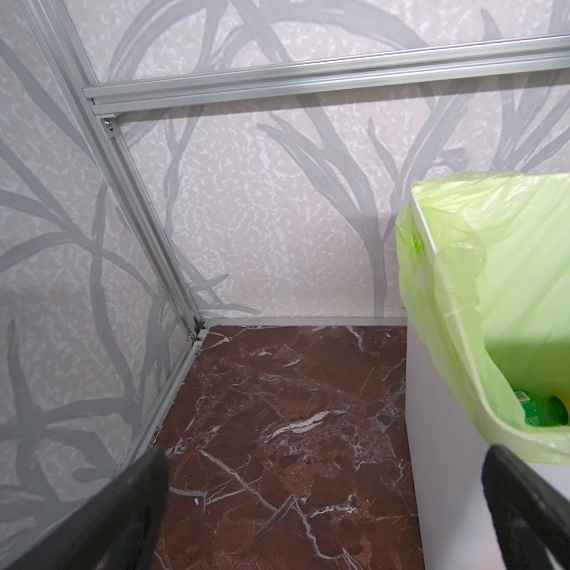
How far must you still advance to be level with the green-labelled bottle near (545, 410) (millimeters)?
228

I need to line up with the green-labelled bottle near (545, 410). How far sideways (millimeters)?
279 right

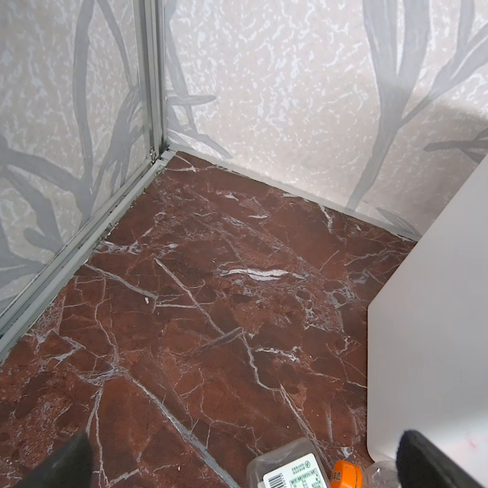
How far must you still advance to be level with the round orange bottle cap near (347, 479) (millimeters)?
109

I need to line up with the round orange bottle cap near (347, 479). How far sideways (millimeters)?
93 right

